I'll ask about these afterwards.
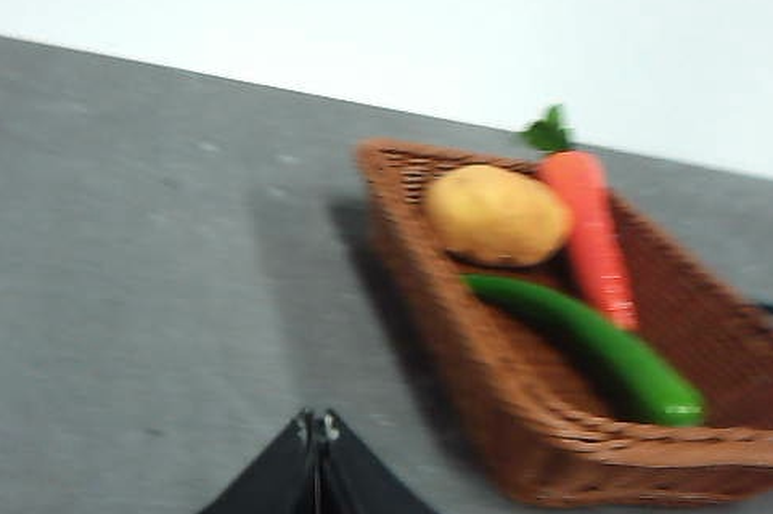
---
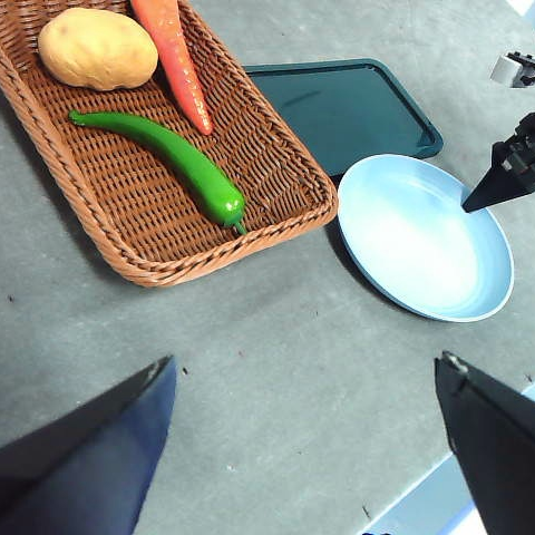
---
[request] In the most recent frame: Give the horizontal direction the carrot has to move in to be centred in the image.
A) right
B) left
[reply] A) right
